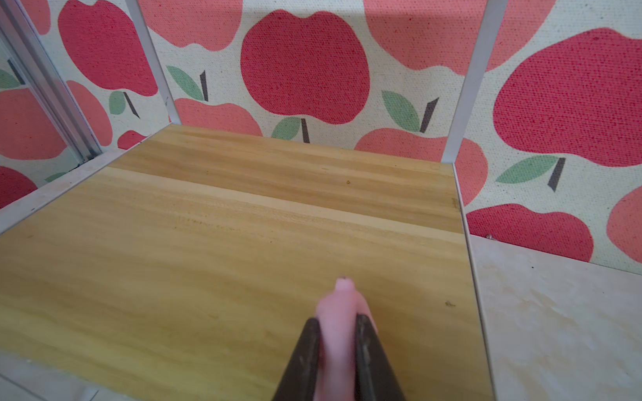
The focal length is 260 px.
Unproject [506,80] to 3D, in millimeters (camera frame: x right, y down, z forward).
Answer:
(214, -129, 282)

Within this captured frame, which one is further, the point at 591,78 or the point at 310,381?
the point at 591,78

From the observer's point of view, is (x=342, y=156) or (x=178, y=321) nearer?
(x=178, y=321)

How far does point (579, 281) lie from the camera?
324 mm

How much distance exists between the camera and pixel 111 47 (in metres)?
0.433

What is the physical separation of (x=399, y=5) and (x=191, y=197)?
0.923 feet

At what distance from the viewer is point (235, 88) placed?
0.408 meters

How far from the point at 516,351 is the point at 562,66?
0.934ft

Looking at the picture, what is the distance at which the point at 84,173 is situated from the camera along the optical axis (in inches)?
20.28

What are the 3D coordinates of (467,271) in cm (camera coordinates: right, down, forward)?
(8.6, 3.8, 15.1)

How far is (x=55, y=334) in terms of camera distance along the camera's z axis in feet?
0.445

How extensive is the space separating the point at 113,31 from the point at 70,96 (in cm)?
20.5

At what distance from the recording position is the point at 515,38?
259mm

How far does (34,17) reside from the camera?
44.5 centimetres

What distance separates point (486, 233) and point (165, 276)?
1.375 feet

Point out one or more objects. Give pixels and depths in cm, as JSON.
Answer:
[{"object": "pink pig", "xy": [340, 302], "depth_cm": 9.3}]

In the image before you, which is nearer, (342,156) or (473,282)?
(473,282)

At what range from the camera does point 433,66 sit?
0.300 meters
